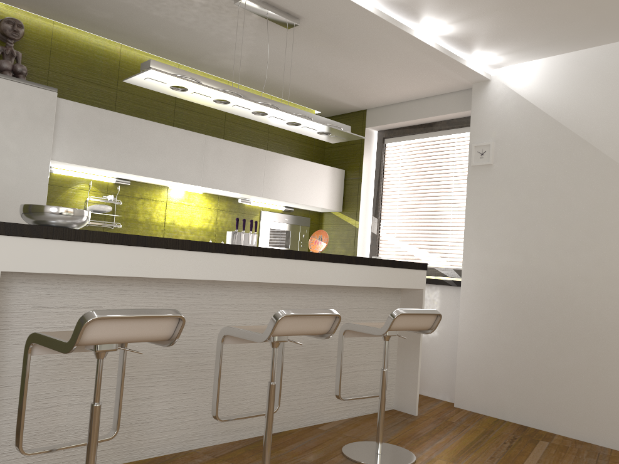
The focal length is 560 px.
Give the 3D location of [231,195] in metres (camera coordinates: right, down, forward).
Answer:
(-0.71, -0.33, 5.01)

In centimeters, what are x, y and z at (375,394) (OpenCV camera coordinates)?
(40, 100, 341)

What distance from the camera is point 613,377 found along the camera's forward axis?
12.1ft

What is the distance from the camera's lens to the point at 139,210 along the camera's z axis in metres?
4.54

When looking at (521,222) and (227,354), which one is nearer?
(227,354)

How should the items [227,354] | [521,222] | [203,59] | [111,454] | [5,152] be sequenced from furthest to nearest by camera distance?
[203,59], [521,222], [5,152], [227,354], [111,454]

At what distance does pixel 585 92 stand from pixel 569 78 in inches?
6.6

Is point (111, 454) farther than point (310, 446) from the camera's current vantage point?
No

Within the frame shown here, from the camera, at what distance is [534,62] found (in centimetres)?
429

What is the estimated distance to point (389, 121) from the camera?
5415mm

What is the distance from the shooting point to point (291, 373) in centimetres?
354

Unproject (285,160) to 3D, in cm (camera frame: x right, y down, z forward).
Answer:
(-23, -66, 518)

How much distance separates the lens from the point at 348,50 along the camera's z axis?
4.14m

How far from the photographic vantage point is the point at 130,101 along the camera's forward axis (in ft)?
14.7

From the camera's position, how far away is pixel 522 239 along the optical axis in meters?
4.23

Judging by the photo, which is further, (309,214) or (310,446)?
(309,214)

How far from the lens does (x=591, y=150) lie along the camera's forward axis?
393 cm

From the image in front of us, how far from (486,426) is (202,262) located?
247cm

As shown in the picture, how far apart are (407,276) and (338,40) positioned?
176 centimetres

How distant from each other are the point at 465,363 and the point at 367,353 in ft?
3.06

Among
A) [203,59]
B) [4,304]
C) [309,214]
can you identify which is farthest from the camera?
[309,214]

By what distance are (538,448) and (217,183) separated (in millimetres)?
3068

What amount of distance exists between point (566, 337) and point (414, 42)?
7.65 ft
